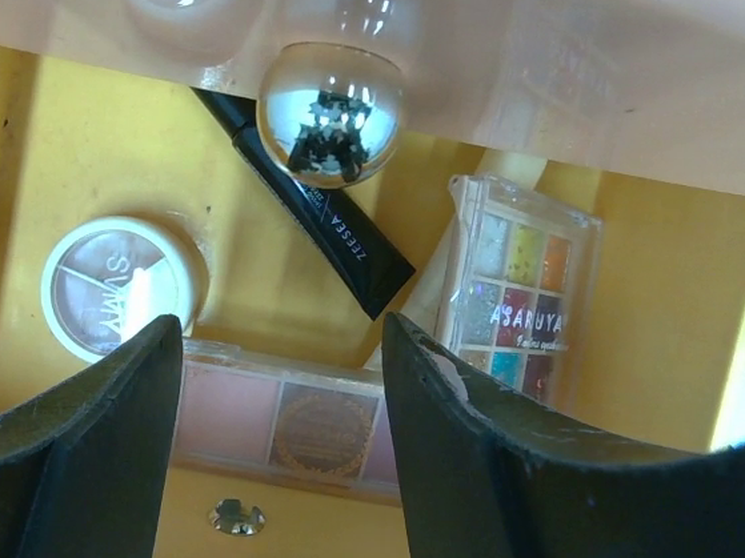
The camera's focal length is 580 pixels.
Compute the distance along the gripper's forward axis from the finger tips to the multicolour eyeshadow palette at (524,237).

About 3.2 centimeters.

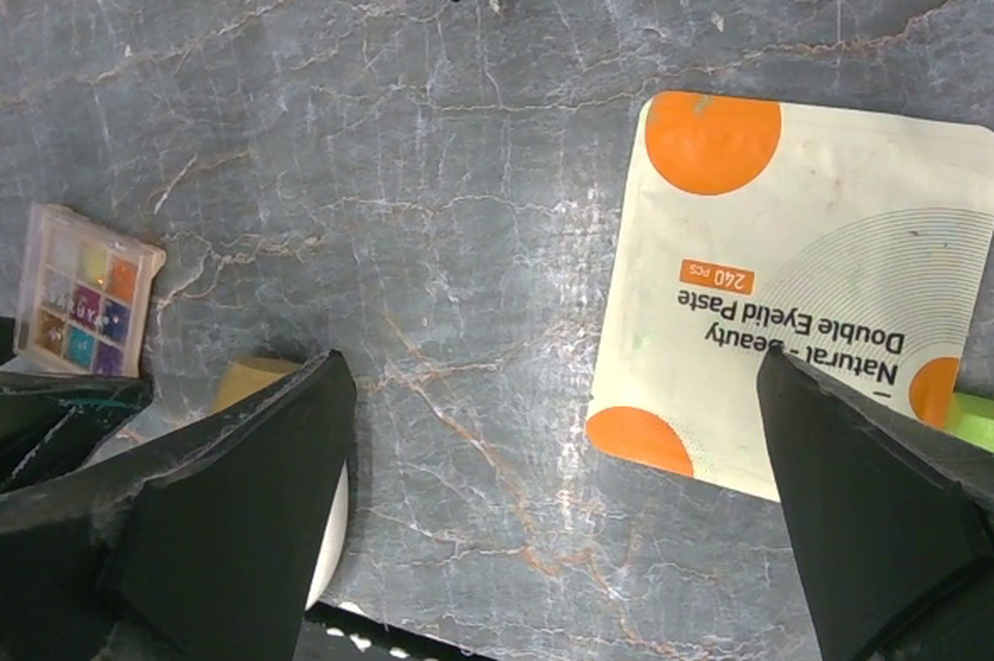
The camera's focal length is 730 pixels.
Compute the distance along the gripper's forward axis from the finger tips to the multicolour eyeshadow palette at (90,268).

About 12.5 centimeters.

